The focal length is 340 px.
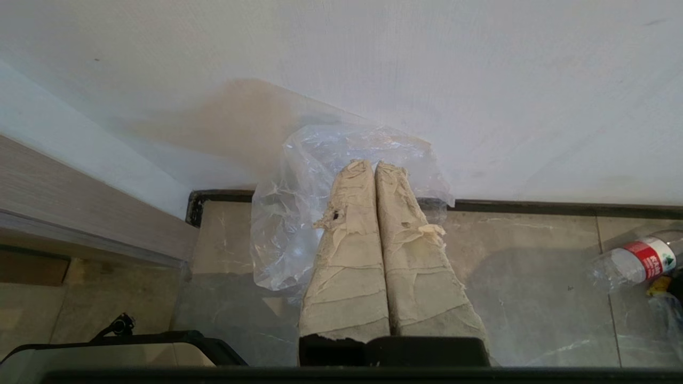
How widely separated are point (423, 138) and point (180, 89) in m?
0.300

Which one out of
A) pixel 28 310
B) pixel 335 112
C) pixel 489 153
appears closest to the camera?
pixel 335 112

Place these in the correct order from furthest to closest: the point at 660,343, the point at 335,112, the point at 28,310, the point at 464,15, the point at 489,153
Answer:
the point at 28,310, the point at 660,343, the point at 489,153, the point at 335,112, the point at 464,15

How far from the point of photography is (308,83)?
0.364 meters

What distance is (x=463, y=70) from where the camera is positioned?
32.7 centimetres

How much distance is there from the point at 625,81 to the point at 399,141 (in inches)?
9.32

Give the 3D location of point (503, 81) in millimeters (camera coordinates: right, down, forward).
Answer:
(158, -109, 337)

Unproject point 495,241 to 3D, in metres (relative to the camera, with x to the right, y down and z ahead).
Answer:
(0.297, 0.094, 0.667)

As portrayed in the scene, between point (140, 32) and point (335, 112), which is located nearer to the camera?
point (140, 32)

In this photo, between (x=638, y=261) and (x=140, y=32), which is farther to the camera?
(x=638, y=261)

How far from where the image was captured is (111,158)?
20.32 inches

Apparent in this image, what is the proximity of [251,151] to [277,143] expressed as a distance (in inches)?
2.14

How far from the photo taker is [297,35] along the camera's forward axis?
0.302 meters

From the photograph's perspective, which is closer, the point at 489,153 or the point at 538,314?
the point at 489,153

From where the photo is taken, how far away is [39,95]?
1.324 ft

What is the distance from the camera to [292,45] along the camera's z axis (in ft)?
1.028

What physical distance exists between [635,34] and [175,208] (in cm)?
71.6

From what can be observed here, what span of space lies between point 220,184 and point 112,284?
0.304 m

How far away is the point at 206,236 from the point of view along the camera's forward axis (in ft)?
2.353

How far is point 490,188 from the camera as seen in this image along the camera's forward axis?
60.6 centimetres

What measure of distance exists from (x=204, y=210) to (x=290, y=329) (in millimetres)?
309

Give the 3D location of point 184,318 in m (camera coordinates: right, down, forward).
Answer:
(-0.306, 0.243, 0.668)

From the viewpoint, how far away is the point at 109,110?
44.4cm
